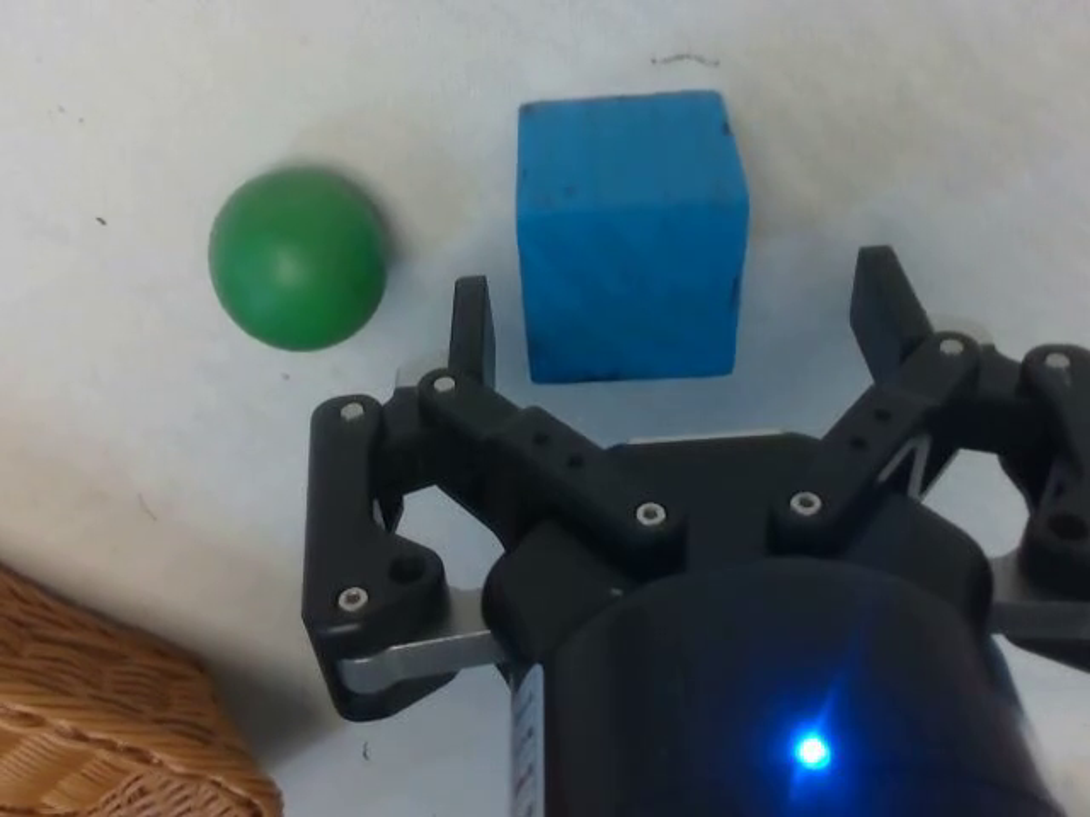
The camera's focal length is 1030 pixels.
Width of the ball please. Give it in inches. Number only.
1.7
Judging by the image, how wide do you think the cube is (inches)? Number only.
1.9
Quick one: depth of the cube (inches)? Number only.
8.7
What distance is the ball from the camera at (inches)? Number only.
9.3
